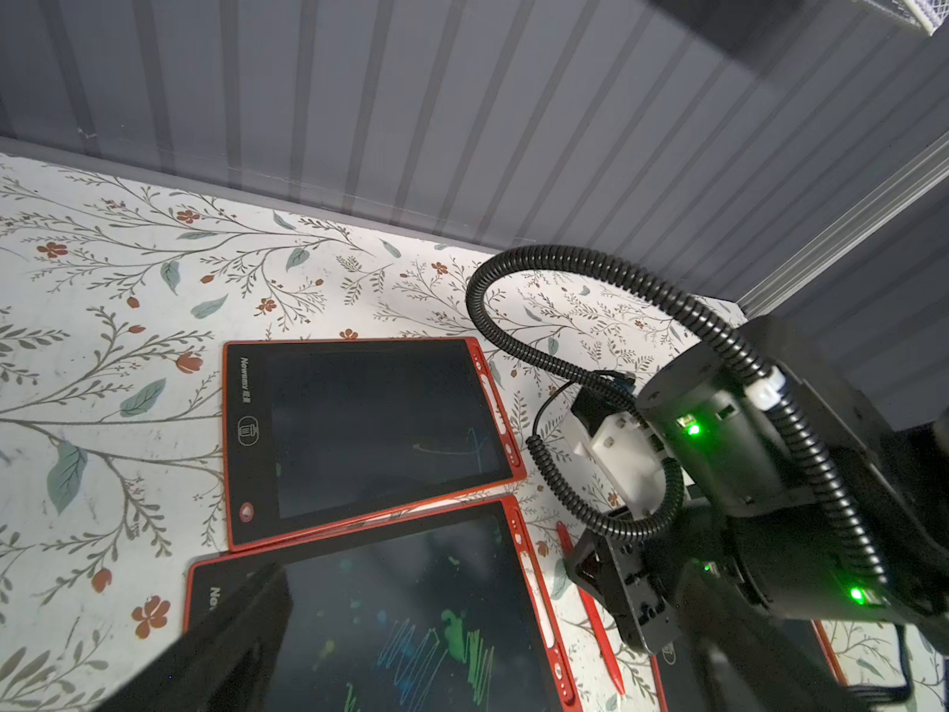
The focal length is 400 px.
(1) Gripper needs to go left or right to reach the red stylus?
Solution: Looks like right.
(2) The tablet at (368, 428), left or right of the fingertips, and how much (centimetres)?
Solution: 8.7 cm left, approximately.
(3) What forward distance along the gripper's pointing direction separates the fingertips from the red stylus (centimetres)?
Solution: That'd be 17.5 cm.
(4) fingertips to the tablet at (368, 428), forward component along the gripper's pointing direction only (centimetres)?
Solution: Roughly 19.2 cm ahead of the tips.
